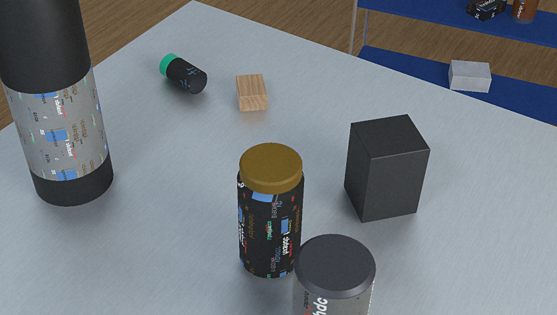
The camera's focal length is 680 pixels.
Could you estimate how far the battery at (183, 73) is from the camera?
[a] 1663 millimetres [b] 890 millimetres [c] 3109 millimetres
b
Could you estimate how far the block at (251, 92) is from the camera?
[a] 462 millimetres [b] 869 millimetres [c] 1634 millimetres [d] 3073 millimetres
b
Could you estimate how far the box at (385, 167) is from the camera?
[a] 688 millimetres [b] 378 millimetres [c] 208 millimetres [d] 1251 millimetres
a
Could you estimate how far the jar at (270, 209) is from the camera?
[a] 607 millimetres [b] 140 millimetres [c] 292 millimetres
a
